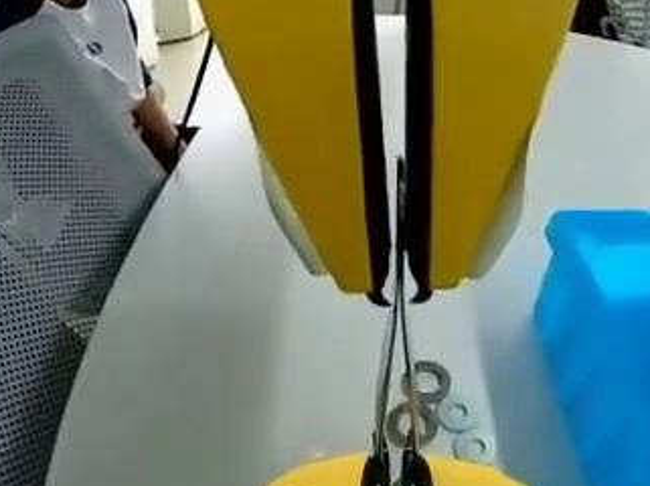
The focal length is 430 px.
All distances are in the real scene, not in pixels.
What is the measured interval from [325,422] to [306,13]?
14.1 centimetres

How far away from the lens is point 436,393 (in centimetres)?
15.3

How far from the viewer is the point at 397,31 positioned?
57.1 centimetres

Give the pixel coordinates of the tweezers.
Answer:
(391, 379)

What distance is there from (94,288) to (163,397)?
107 mm

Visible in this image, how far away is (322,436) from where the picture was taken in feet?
0.48

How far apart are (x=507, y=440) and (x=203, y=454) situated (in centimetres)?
11.4

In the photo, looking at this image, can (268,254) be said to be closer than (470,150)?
No

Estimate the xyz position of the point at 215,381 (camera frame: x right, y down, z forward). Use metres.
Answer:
(-0.047, 0.056, 0.168)

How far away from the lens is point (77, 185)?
23.7cm

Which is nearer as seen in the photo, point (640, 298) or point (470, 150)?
point (470, 150)

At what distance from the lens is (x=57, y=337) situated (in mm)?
201

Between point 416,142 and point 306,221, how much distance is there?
0.02 m

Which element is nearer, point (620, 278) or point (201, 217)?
point (620, 278)

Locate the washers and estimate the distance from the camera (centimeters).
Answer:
(432,393), 15.3 centimeters

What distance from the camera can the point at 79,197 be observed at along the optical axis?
237 millimetres

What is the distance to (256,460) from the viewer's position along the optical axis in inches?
5.56

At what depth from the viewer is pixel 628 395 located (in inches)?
3.71

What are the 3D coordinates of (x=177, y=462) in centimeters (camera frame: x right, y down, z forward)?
(-6.0, 8.1, 14.1)
